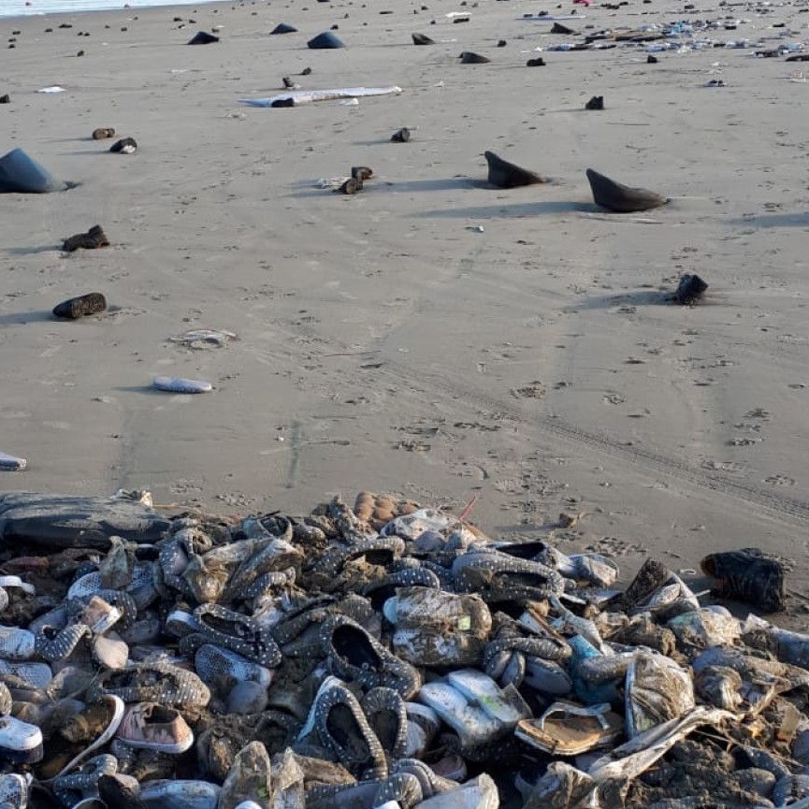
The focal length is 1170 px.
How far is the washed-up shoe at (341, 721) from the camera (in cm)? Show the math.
Edges: (301, 728), (387, 770)
Physical span across the view ≈ 23.8 cm
Span in the image = √((387 - 301)² + (770 - 728)²) = 96 px
Depth = focal length · physical span / span in the image = 1170 · 23.8 / 96 = 290.1 cm
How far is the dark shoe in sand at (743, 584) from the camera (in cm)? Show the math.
Edges: (700, 567), (787, 568)
Physical span across the view ≈ 27.8 cm
Span in the image = √((787 - 700)² + (568 - 567)²) = 87 px
Depth = focal length · physical span / span in the image = 1170 · 27.8 / 87 = 373.9 cm
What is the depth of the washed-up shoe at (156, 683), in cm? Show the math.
Edges: (104, 677), (211, 694)
Physical span across the view ≈ 28.3 cm
Span in the image = √((211 - 104)² + (694 - 677)²) = 108 px
Depth = focal length · physical span / span in the image = 1170 · 28.3 / 108 = 306.6 cm
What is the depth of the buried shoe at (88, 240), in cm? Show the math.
Edges: (60, 250), (104, 230)
Physical span across the view ≈ 33.2 cm
Span in the image = √((104 - 60)² + (250 - 230)²) = 48 px
Depth = focal length · physical span / span in the image = 1170 · 33.2 / 48 = 809.2 cm
